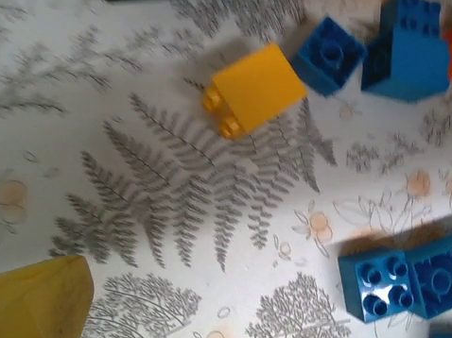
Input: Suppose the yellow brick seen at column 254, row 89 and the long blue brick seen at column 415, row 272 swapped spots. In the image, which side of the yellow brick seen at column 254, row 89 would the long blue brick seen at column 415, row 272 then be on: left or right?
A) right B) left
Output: B)
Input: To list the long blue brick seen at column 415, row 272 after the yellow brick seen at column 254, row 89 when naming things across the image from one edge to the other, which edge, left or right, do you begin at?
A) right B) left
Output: B)
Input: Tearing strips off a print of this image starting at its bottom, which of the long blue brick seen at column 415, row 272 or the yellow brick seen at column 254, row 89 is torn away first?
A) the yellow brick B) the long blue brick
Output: B)
